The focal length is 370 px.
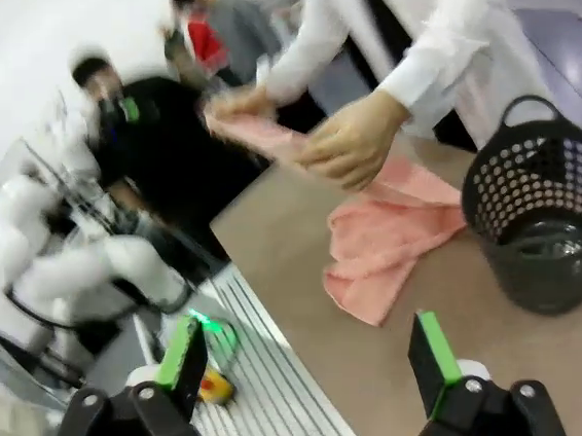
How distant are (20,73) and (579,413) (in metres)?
4.077

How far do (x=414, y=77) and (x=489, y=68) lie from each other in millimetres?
237

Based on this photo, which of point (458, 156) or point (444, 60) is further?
point (458, 156)

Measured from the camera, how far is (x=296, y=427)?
0.740 m

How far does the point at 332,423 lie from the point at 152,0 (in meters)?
3.653

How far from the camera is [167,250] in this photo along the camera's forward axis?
240.6 centimetres

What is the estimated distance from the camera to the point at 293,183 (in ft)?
3.720

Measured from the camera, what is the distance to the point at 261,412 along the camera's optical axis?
81.4 cm

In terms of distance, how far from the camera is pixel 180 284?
105.5cm

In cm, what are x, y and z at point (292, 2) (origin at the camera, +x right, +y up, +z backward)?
(1.1, 202.9, -310.1)

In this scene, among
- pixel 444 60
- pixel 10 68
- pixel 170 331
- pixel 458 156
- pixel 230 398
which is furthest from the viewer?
pixel 10 68

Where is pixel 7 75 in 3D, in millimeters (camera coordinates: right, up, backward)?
(-2660, 1347, -2576)

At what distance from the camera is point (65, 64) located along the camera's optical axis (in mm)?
2837

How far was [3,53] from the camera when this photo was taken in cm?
246.8

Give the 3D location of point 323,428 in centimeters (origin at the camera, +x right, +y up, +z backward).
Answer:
(6.9, -44.9, -70.6)

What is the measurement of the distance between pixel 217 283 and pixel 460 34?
1.068 meters

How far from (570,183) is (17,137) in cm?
396.6

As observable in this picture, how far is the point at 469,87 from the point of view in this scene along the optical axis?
648 millimetres

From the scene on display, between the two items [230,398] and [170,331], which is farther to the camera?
[170,331]

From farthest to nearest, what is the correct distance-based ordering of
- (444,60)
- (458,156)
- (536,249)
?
(458,156) → (536,249) → (444,60)

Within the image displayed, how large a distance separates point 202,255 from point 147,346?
137.4 cm

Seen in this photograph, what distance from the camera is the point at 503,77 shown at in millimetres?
600

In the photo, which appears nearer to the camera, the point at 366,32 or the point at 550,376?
the point at 550,376
